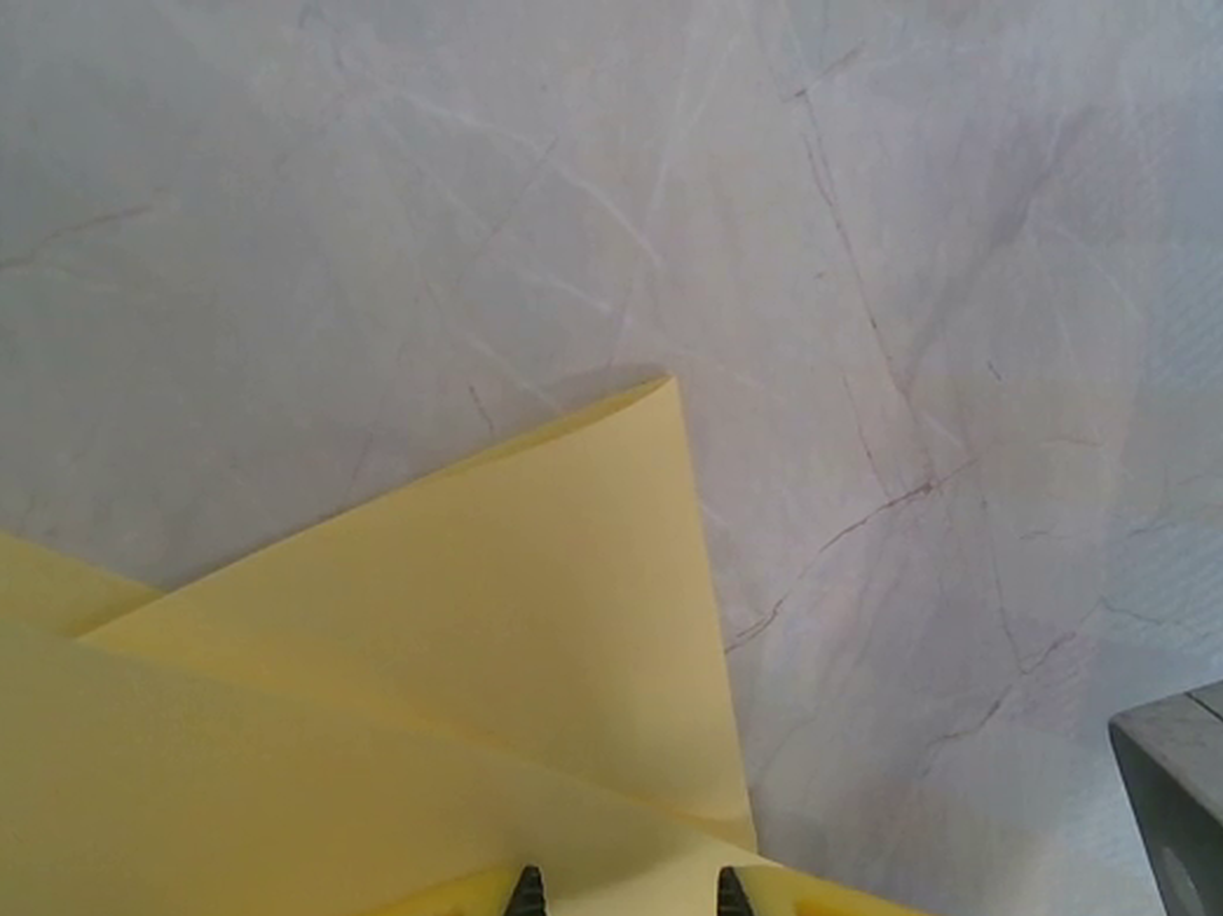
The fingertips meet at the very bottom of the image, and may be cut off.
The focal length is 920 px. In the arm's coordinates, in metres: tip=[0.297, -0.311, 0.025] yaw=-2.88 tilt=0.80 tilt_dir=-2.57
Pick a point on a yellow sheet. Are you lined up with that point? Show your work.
Yellow sheet: at (108, 825)
Where the gripper would land if it went straight down: (582, 886)
Error right in the image ~ -0.044 m
Error up in the image ~ 0.023 m
Image right, in the arm's axes = (cos(yaw), sin(yaw)) = (cos(-2.88), sin(-2.88)) = (-0.966, -0.259)
Image up, in the arm's axes = (-sin(yaw), cos(yaw)) = (0.259, -0.966)
Move = error right * image right + error up * image up = -0.044 * (-0.966, -0.259) + 0.023 * (0.259, -0.966) = (0.048, -0.011) m
New position = tip + move = (0.297, -0.311) + (0.048, -0.011) = (0.345, -0.322) m
Distance to move = sqrt(0.048**2 + (-0.011)**2) = 0.049 m
Lined up (within 0.02 m)? 0.049 >= 0.02, so no
